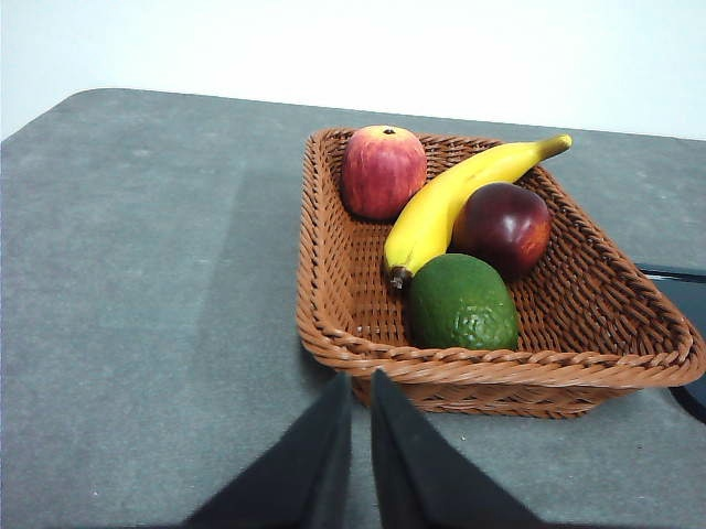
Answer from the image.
Sideways move to line up with the dark red-purple fruit, please. (Unit: inches)
Answer:
3.6 inches to the right.
How far is the banana from the end of the gripper fingers? (Unit: inches)
Answer:
10.6 inches.
Which is closer to the end-of-arm tool, the avocado or the brown wicker basket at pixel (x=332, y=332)?
Answer:
The brown wicker basket.
Operator question: is the red apple to the gripper's left in this view? True or false?
Answer:
False.
What advance is still needed to bring the fingertips level with the red apple? (Unit: inches)
Answer:
10.8 inches.
